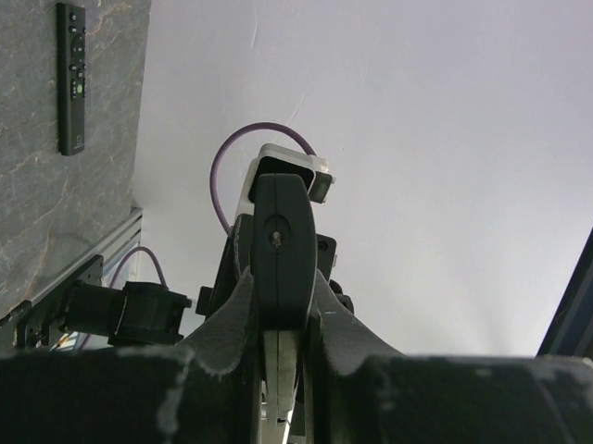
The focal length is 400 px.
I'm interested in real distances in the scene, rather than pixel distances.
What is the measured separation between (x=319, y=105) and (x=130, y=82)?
1.071 ft

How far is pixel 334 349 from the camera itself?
0.250 ft

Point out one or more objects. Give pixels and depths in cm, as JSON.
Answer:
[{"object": "bar", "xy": [282, 242], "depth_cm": 9.4}]

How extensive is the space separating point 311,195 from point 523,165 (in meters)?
0.66

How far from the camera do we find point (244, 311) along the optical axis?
0.325 feet

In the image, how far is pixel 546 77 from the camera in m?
0.73

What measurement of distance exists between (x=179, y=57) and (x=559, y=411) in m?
0.77

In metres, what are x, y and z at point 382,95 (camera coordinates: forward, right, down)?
(0.738, 0.158, -0.234)

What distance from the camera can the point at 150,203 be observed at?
31.00 inches

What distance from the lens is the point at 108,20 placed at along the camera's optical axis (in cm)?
49.2

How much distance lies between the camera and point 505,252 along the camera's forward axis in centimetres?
84.9

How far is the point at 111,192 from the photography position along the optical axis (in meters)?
0.61

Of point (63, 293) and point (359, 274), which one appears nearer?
point (63, 293)

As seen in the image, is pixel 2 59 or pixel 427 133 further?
pixel 427 133

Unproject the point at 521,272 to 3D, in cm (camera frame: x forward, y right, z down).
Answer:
(86.5, 48.6, 10.9)

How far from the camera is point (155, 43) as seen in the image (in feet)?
2.26

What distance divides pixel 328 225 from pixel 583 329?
206.3 centimetres

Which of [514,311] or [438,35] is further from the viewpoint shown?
[514,311]
